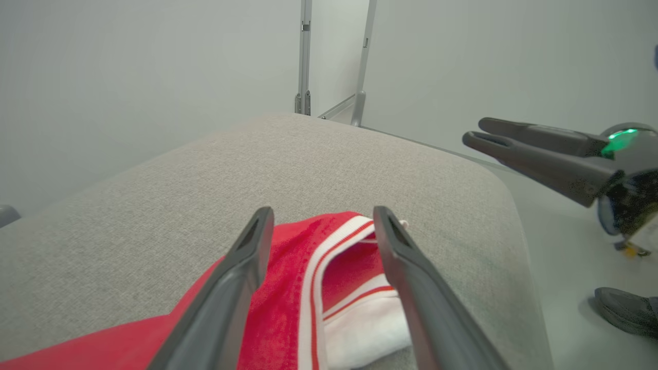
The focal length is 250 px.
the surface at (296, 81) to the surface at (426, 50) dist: 20 inches
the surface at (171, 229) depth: 9 inches
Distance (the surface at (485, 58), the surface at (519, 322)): 33 inches
